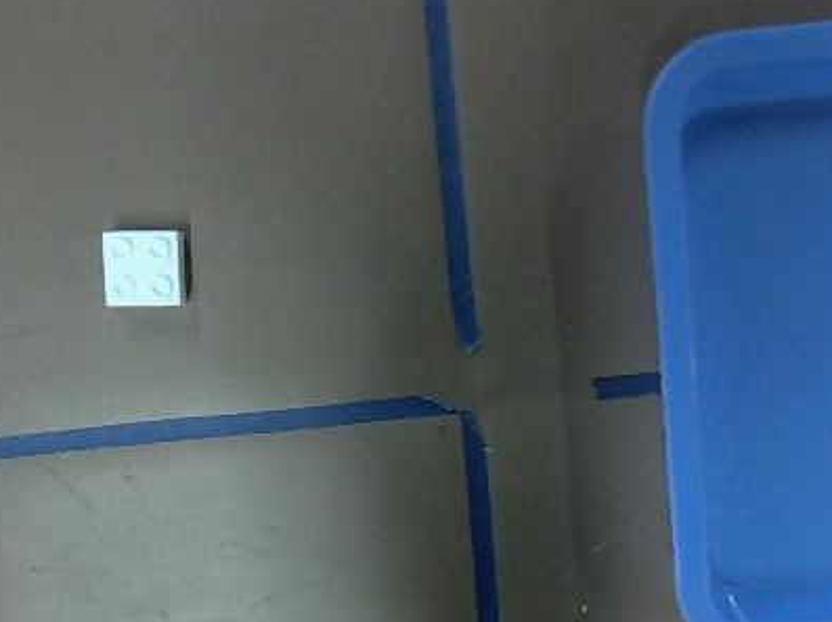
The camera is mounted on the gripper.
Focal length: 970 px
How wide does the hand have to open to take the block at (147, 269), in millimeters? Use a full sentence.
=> For the block at (147, 269), the width is 41 millimeters.
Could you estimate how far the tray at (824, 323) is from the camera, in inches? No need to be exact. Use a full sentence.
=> Measured from the camera, the tray at (824, 323) is 18 inches away.
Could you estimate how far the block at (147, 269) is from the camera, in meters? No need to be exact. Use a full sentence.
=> Relative to the camera, the block at (147, 269) sits at a depth of 0.46 meters.
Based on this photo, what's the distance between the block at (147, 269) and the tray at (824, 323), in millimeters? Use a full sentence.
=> The actual distance between the block at (147, 269) and the tray at (824, 323) is close to 321 millimeters.
